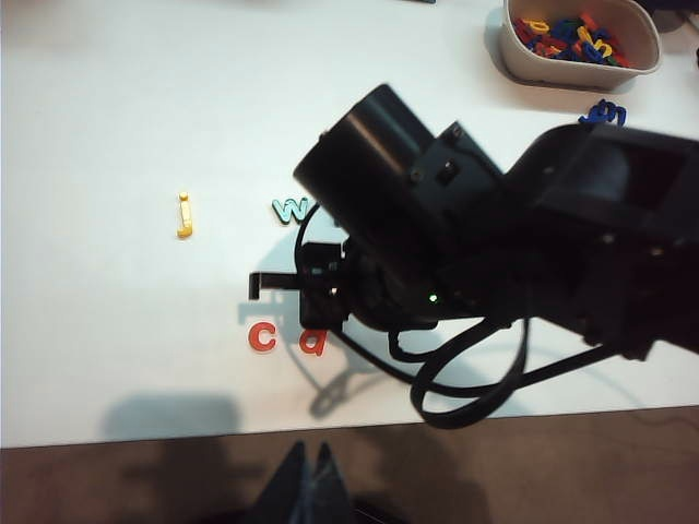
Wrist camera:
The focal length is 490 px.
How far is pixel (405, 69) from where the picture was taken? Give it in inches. I'd estimate 21.3 in.
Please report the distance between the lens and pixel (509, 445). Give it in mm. 1016 mm or so.
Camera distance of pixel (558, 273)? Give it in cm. The camera is 15.4 cm from pixel (558, 273).
